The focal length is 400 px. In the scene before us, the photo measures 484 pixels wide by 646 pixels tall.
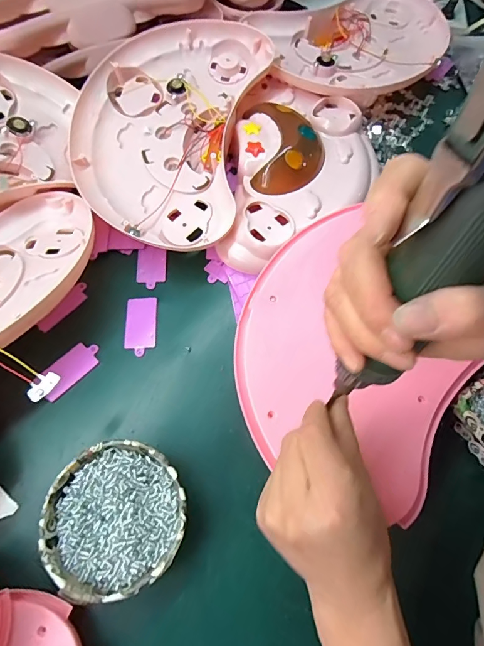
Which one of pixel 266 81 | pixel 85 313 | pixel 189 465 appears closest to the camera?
pixel 189 465

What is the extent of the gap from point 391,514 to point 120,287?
1.164 ft

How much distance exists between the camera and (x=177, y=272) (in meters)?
0.48

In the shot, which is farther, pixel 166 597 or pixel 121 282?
pixel 121 282

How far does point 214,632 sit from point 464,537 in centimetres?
25.3

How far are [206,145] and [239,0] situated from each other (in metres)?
0.27

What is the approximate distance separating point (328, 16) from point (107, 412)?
0.67 meters

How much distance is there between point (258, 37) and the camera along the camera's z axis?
0.53 m

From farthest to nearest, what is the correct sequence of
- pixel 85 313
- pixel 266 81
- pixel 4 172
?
pixel 266 81 → pixel 4 172 → pixel 85 313

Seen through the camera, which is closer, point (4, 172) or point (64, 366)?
point (64, 366)

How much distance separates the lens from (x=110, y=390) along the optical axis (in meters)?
0.42

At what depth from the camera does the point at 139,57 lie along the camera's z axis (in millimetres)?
544

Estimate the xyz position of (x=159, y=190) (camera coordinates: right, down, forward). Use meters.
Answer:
(-0.103, -0.166, 0.494)

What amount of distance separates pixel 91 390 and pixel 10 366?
10.5cm

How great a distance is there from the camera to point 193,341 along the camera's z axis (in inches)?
17.14

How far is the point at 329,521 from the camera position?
0.21 m

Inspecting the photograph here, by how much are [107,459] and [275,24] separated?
2.125 ft

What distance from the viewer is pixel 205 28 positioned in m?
0.53

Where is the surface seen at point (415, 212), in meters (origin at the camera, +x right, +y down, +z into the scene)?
(0.066, -0.042, 0.149)

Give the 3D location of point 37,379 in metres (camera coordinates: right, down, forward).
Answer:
(-0.165, 0.045, 0.327)

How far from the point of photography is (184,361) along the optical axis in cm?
42.7

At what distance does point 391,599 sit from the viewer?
0.24 meters
